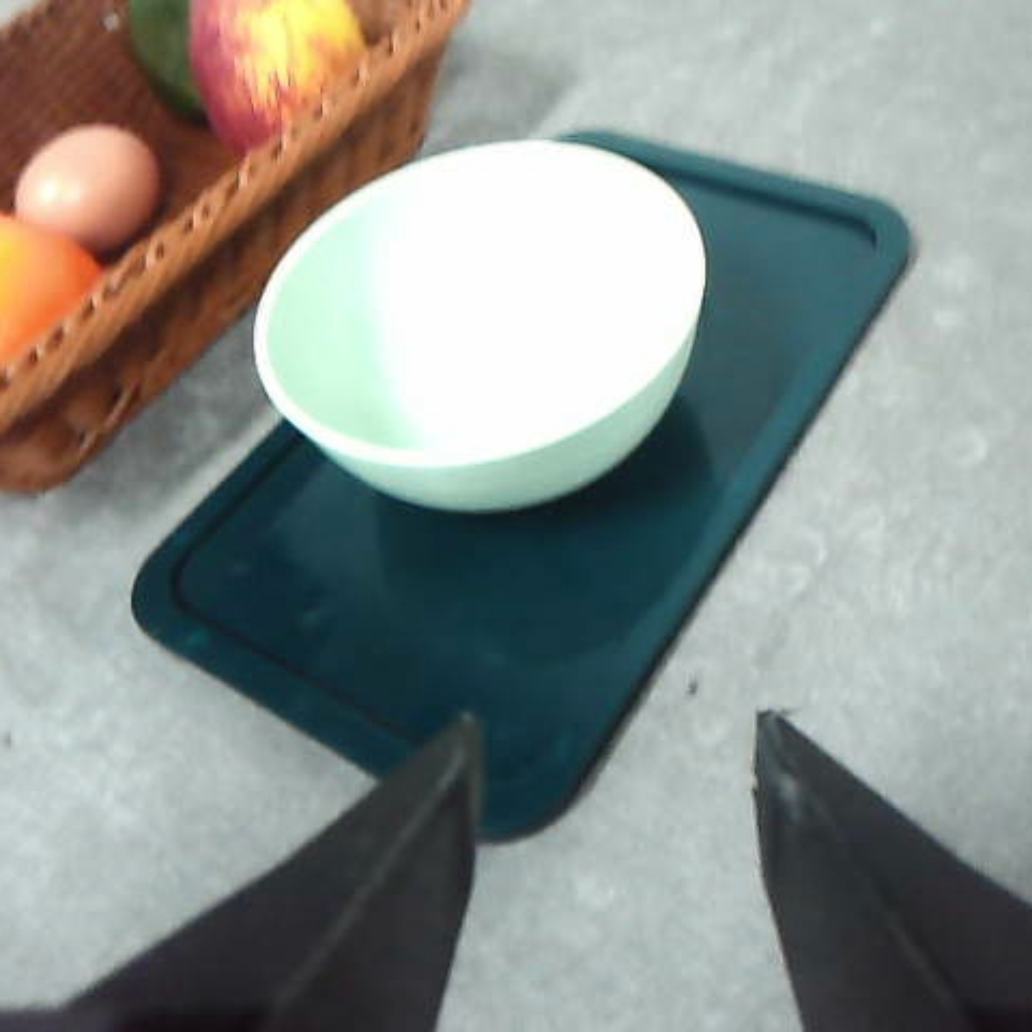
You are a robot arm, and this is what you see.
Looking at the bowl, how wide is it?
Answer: Best guess: 13.0 centimeters.
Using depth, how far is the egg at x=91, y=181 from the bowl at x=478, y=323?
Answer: About 16.7 centimeters.
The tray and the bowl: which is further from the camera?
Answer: My answer is the bowl.
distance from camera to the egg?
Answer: Estimated at 37.4 centimeters.
